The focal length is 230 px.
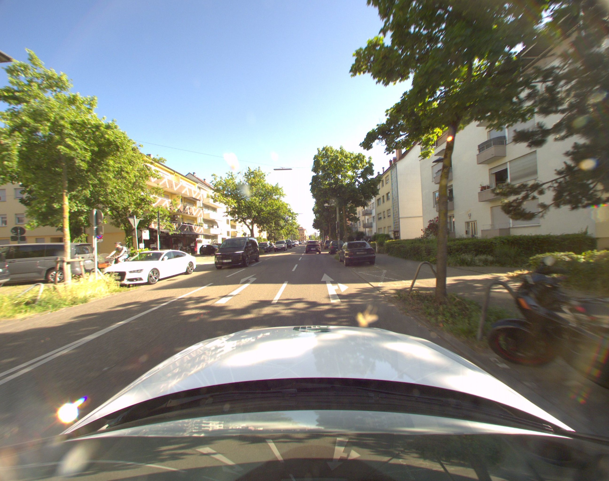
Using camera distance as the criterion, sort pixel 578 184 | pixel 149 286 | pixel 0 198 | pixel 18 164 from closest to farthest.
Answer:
pixel 578 184 → pixel 18 164 → pixel 149 286 → pixel 0 198

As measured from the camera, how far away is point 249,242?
53.5 ft

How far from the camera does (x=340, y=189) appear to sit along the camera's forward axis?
15.7m

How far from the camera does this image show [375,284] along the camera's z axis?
753 centimetres

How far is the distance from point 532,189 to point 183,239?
1630 inches

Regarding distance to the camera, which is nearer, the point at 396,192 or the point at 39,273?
the point at 39,273

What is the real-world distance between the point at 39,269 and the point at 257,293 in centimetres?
1166

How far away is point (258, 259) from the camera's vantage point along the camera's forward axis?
17914 millimetres

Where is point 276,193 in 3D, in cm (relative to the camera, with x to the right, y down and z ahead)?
(-432, -596, 3046)

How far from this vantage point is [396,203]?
112ft

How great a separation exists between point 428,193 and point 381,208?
50.5ft

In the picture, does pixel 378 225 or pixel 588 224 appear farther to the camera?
pixel 378 225

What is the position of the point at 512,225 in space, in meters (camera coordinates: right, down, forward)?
(13.85, -0.94, 15.46)

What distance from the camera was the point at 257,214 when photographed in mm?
29560

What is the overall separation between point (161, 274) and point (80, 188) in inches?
169

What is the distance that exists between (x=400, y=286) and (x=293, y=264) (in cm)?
808

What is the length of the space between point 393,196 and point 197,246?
32.5 metres

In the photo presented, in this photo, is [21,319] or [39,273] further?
[39,273]

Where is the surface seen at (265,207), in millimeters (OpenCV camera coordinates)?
(-5970, -4376, 31425)

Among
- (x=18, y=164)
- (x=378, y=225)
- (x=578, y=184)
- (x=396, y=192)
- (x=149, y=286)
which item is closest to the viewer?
(x=578, y=184)

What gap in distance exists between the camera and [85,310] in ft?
19.4

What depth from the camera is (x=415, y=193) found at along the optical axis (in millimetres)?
33050

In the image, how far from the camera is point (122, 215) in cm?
2221
